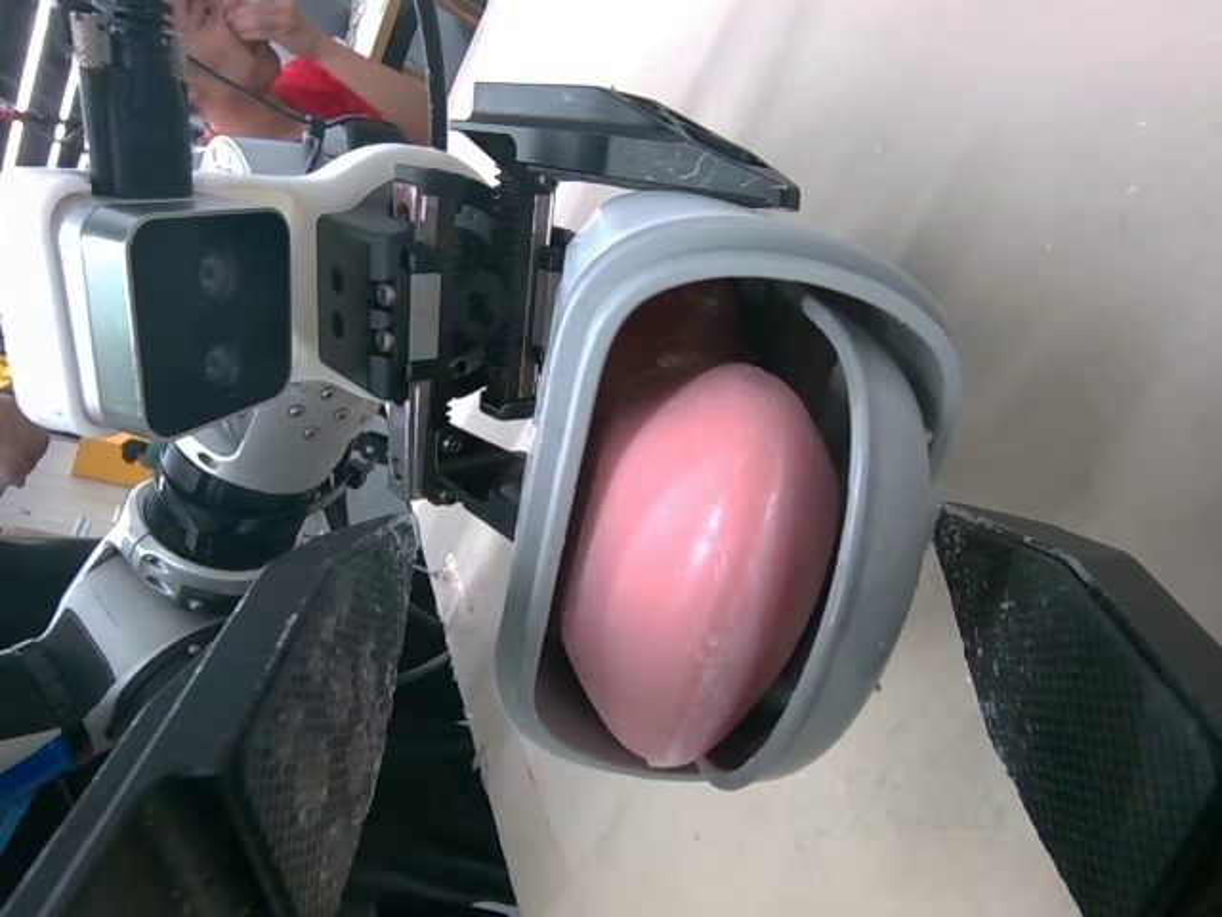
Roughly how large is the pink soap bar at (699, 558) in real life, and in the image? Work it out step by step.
Actual size ≈ 4.0 cm
Edge pixels: (640, 754), (758, 369)
Size in the image = √((758 - 640)² + (754 - 369)²) = 403 px
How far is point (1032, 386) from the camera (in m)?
0.132
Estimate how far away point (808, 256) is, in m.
0.072
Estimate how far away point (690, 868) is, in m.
0.173
